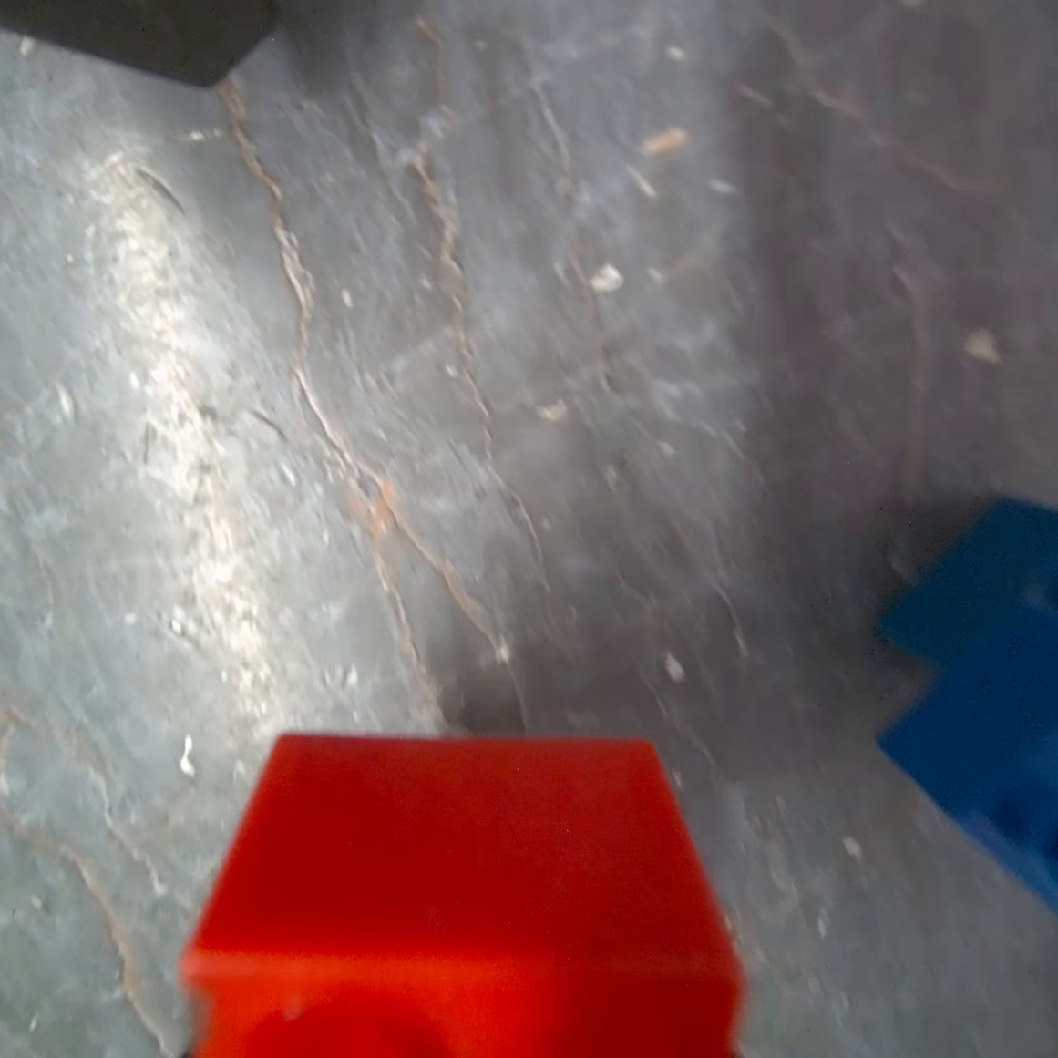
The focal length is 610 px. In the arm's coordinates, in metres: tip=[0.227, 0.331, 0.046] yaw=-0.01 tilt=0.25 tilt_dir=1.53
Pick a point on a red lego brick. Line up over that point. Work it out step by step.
Red lego brick: at (359, 966)
Going straight down, the gripper lands at: (455, 752)
Offset right in the image ≈ -0.010 m
Offset up in the image ≈ 0.019 m (as if seen from straight overhead; perspective puts the point's pixel below the landing spot)
Image right, in the arm's axes = (cos(yaw), sin(yaw)) = (cos(-0.01), sin(-0.01)) = (1.000, -0.010)
Image up, in the arm's axes = (-sin(yaw), cos(yaw)) = (0.010, 1.000)
Move = offset right * image right + offset up * image up = -0.010 * (1.000, -0.010) + 0.019 * (0.010, 1.000) = (-0.010, 0.019) m
Goal = tip + move = (0.227, 0.331) + (-0.010, 0.019) = (0.217, 0.350) m
Length of the move = sqrt((-0.010)^2 + 0.019^2) = 0.021 m
Lined up to begin with (within 0.02 m)? 0.021 >= 0.02, so no
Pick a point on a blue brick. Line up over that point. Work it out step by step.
Blue brick: at (1033, 556)
Going straight down, the gripper lands at: (455, 752)
Offset right in the image ≈ 0.096 m
Offset up in the image ≈ 0.045 m
Image right, in the arm's axes = (cos(yaw), sin(yaw)) = (cos(-0.01), sin(-0.01)) = (1.000, -0.010)
Image up, in the arm's axes = (-sin(yaw), cos(yaw)) = (0.010, 1.000)
Move = offset right * image right + offset up * image up = 0.096 * (1.000, -0.010) + 0.045 * (0.010, 1.000) = (0.096, 0.044) m
Goal = tip + move = (0.227, 0.331) + (0.096, 0.044) = (0.323, 0.375) m
Length of the move = sqrt(0.096^2 + 0.044^2) = 0.106 m
Lined up to begin with (within 0.02 m)? 0.106 >= 0.02, so no
